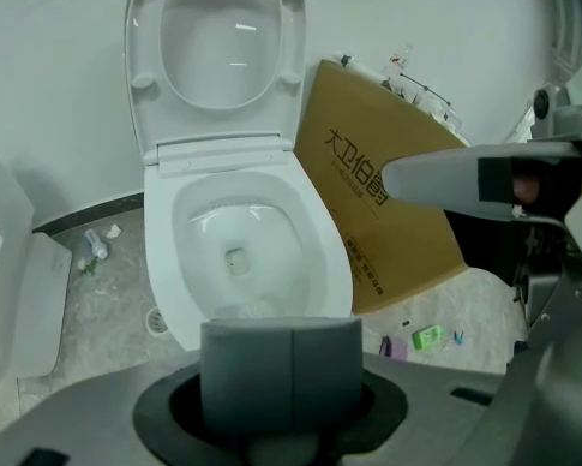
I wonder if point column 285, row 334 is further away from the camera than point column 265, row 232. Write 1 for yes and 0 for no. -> 0
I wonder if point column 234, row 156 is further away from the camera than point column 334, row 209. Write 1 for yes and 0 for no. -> 0
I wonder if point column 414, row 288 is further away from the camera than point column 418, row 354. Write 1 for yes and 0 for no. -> 0
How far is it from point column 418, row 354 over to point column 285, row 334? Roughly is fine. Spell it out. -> one hundred six centimetres
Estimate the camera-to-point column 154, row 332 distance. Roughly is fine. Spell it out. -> forty-four centimetres
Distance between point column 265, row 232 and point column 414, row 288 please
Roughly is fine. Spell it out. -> forty-seven centimetres
